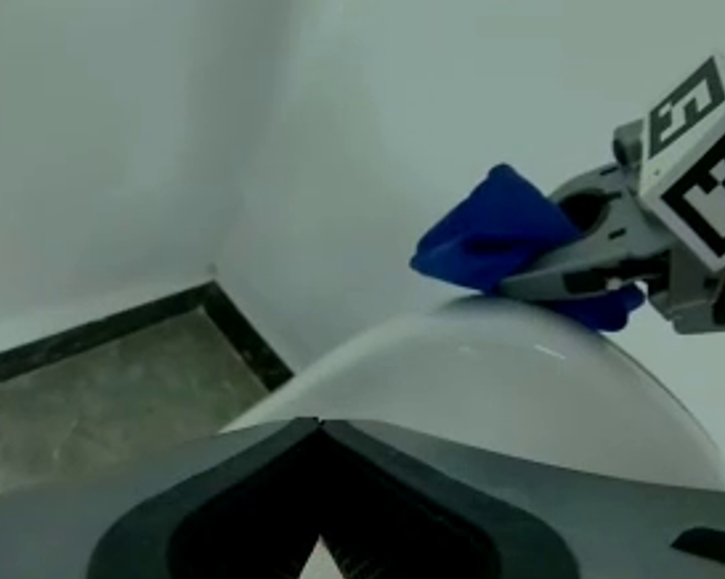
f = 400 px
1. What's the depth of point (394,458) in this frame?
9.3 centimetres
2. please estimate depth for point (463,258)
27.7 centimetres
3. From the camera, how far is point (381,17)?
51.5 centimetres
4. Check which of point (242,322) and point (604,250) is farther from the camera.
Point (242,322)
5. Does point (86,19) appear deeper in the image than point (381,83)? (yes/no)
No
